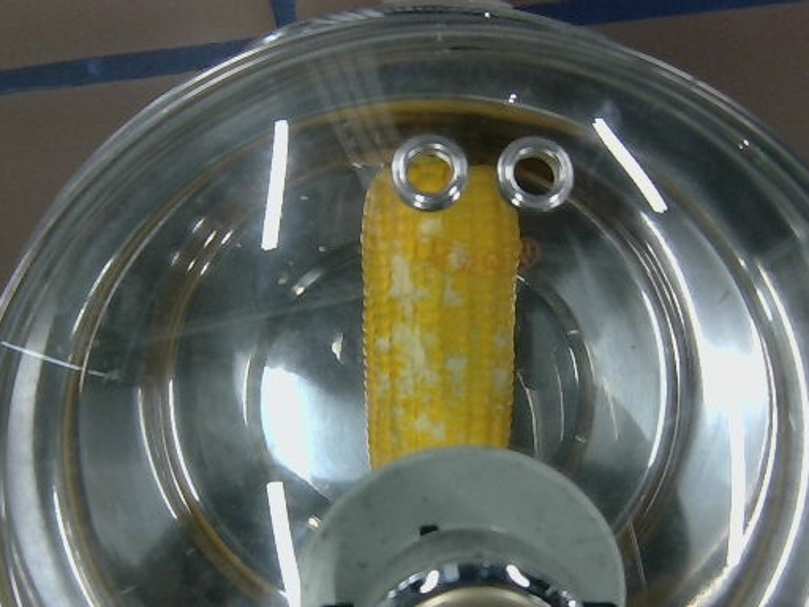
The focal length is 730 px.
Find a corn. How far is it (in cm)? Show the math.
Position in the image: (438, 267)
Edge pixels: (363, 318), (513, 315)
Apparent span = sqrt((513 - 363)^2 + (318 - 315)^2) = 150 px
Actual span: about 4.8 cm
Depth = focal length * actual span / apparent span = 730 * 4.8 / 150 = 23.4 cm
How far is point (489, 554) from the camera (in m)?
0.138
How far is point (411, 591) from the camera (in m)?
0.135
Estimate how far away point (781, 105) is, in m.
0.299
